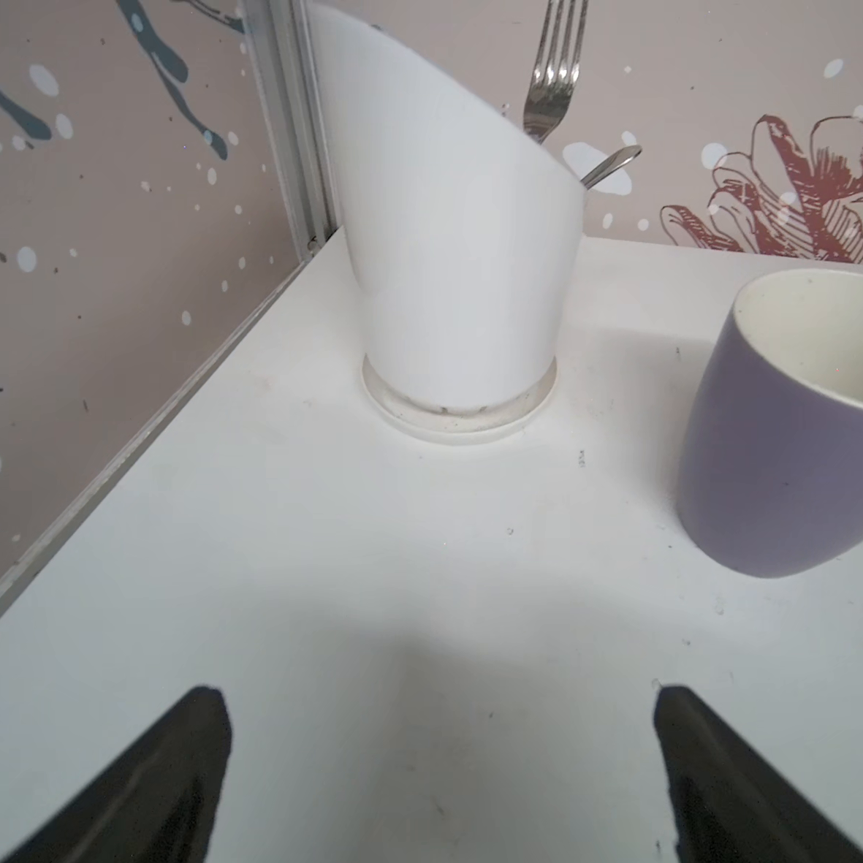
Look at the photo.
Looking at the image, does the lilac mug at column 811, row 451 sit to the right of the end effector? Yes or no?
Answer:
yes
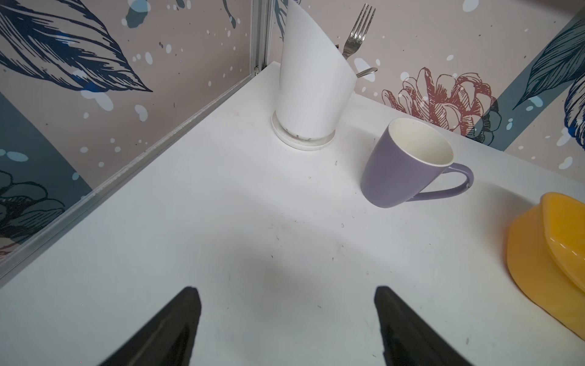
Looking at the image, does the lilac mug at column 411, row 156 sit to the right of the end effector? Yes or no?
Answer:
yes
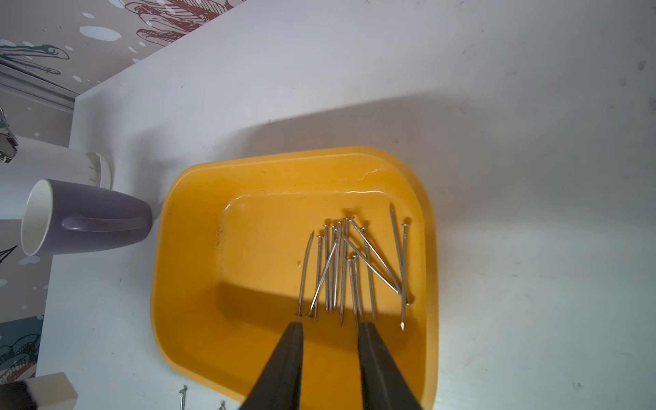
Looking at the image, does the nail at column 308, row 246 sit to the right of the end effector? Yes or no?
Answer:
no
